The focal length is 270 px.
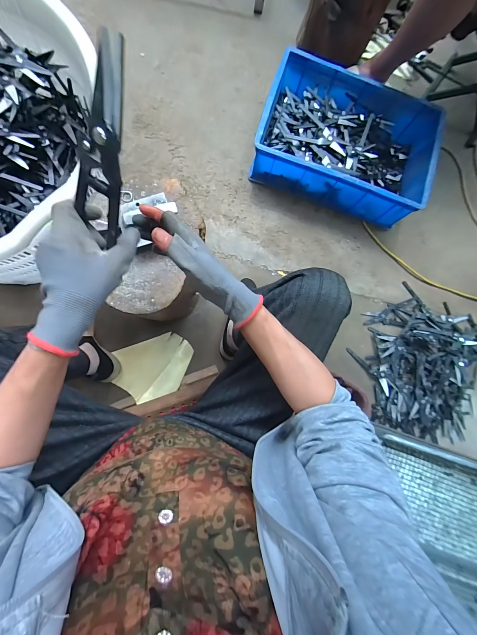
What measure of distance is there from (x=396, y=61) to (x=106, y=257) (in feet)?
3.479

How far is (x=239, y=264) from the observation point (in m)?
0.816

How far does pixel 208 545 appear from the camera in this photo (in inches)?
8.36

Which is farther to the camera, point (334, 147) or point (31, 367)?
point (334, 147)

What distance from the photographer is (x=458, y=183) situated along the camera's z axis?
98.2cm

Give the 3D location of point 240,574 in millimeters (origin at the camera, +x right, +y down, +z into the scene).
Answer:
(1, 188, 194)

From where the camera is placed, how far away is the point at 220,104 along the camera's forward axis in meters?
0.884

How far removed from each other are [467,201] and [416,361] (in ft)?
2.084

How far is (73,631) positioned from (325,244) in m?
0.903

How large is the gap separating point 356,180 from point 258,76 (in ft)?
1.750

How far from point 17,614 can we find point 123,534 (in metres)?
0.094

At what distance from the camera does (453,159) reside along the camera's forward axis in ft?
3.313

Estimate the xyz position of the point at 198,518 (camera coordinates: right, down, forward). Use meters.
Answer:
(-0.035, 0.176, 0.232)

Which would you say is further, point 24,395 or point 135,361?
point 135,361

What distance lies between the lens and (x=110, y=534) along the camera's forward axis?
0.216 m

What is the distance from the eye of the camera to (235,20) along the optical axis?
0.938 metres

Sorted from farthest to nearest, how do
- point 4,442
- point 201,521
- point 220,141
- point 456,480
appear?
point 220,141 > point 456,480 > point 4,442 > point 201,521

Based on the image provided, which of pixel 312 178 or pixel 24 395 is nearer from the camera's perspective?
pixel 24 395

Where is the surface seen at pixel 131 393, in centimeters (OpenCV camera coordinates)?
(-30.3, 21.5, 75.0)

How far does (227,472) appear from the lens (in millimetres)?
265

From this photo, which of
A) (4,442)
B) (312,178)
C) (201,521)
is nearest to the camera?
(201,521)

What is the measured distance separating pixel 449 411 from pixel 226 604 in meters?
0.917

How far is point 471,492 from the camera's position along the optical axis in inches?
24.66
